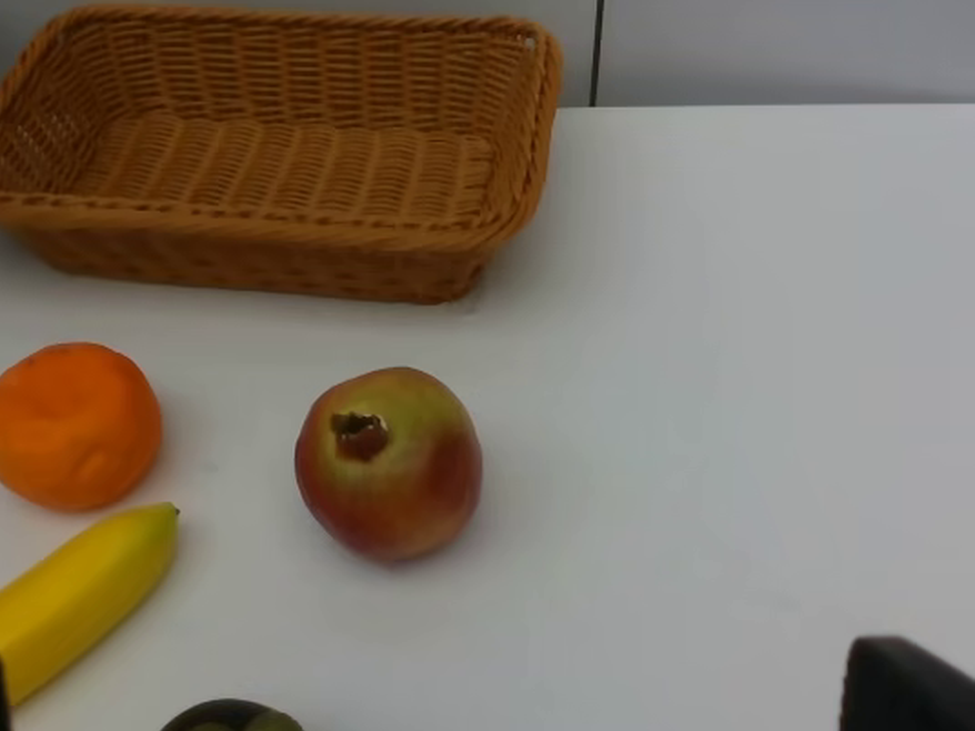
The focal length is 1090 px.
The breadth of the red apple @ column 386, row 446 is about 6.9 cm.
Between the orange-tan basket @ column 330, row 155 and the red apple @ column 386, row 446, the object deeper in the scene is the orange-tan basket.
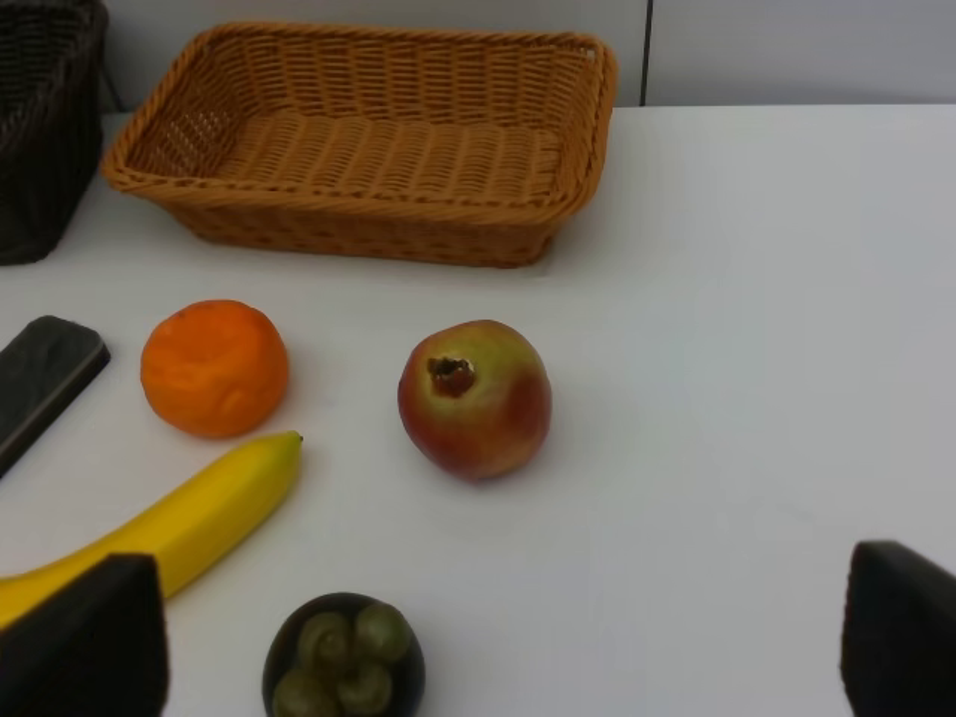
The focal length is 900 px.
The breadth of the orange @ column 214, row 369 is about 7.2 cm.
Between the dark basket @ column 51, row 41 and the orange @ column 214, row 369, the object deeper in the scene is the dark basket.
